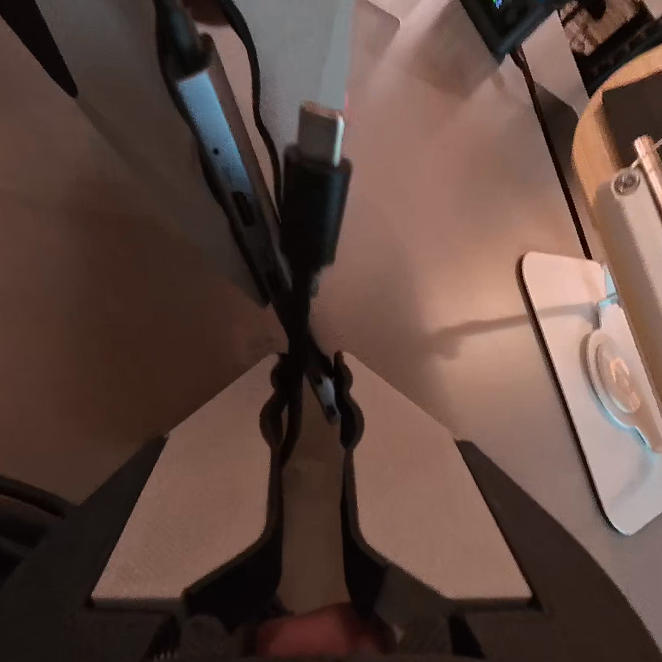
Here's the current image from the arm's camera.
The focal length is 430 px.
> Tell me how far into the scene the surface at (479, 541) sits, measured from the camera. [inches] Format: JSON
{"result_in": 2.7}
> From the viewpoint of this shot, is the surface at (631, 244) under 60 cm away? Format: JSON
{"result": true}
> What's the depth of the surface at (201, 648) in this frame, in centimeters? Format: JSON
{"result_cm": 5.0}
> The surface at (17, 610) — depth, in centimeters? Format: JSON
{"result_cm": 5.4}
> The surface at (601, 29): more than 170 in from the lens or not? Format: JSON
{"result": false}
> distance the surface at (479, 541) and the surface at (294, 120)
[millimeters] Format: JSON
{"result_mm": 95}
